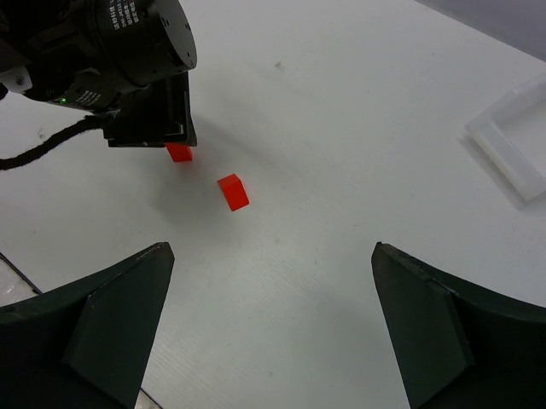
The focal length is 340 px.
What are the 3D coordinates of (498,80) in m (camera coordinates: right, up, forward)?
(0.344, 0.185, 0.499)

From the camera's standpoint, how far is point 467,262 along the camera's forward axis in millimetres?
398

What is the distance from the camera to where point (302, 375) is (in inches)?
13.93

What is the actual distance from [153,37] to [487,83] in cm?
50.1

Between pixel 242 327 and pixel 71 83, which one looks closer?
pixel 71 83

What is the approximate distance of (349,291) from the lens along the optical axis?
1.266 ft

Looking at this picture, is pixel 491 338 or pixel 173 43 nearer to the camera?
pixel 491 338

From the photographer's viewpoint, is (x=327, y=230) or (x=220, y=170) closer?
(x=327, y=230)

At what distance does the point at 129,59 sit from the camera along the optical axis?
206 millimetres

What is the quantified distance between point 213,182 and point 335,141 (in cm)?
17.4

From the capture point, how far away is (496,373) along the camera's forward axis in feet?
0.216

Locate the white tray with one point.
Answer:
(512, 136)

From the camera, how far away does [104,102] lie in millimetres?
244

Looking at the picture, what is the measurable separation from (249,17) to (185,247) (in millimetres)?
393

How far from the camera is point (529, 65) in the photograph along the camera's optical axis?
0.510m

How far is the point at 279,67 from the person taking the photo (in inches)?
20.03

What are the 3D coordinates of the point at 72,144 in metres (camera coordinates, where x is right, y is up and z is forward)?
(-0.273, 0.081, 0.460)

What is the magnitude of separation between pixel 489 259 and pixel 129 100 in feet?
1.426
